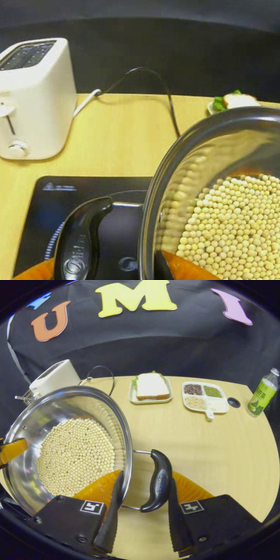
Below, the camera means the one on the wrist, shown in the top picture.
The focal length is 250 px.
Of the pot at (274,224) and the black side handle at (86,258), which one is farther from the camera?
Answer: The pot is the farther one.
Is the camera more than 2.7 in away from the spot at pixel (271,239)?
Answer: yes
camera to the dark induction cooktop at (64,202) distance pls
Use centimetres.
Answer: The dark induction cooktop at (64,202) sits about 25.0 cm away.
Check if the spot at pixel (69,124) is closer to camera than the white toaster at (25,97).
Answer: no
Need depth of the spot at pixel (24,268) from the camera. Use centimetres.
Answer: The spot at pixel (24,268) sits about 18.3 cm away.
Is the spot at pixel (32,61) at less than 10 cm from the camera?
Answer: no
